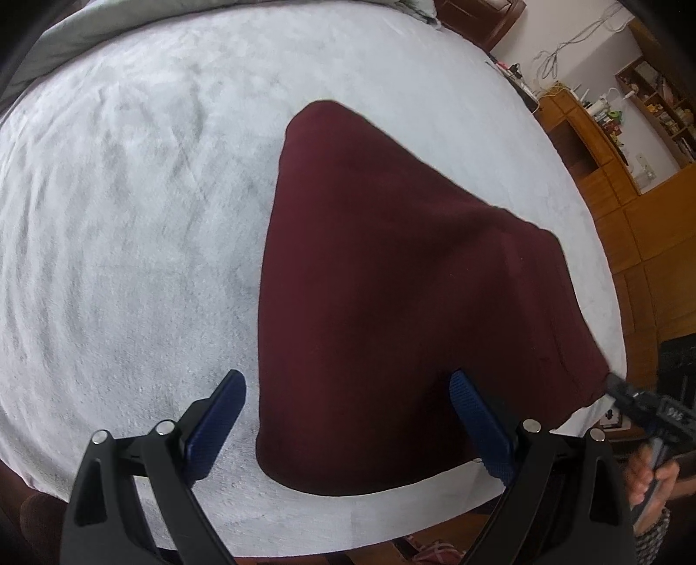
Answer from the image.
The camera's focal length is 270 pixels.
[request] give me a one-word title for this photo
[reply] laundry
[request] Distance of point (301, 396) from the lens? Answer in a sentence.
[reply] Relative to the camera, point (301, 396) sits at a depth of 4.2 inches.
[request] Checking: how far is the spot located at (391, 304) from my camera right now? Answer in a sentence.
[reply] The spot located at (391, 304) sits 4.8 inches from the camera.
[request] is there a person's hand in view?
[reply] yes, at the lower right
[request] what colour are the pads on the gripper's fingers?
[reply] the pads on the gripper's fingers are blue.
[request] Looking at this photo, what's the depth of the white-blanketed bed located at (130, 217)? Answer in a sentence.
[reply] The white-blanketed bed located at (130, 217) lies at roughly 5.4 inches from the camera.
